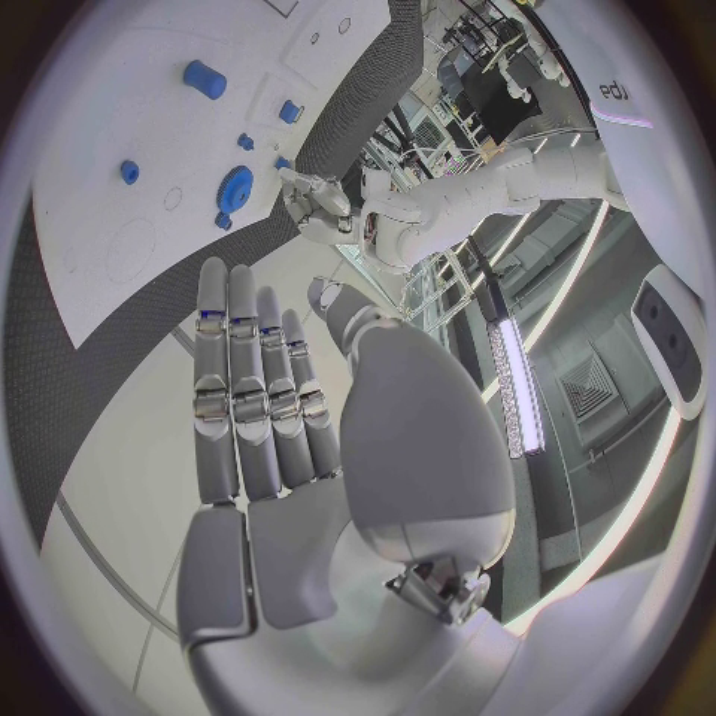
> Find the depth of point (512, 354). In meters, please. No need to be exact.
0.53 m.
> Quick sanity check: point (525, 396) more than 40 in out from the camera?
No
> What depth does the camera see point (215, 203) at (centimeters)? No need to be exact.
21 cm, roughly.
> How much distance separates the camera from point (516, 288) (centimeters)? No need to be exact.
257 cm or so.
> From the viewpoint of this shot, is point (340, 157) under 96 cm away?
Yes
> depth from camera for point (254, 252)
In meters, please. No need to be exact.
Somewhere near 0.48 m.
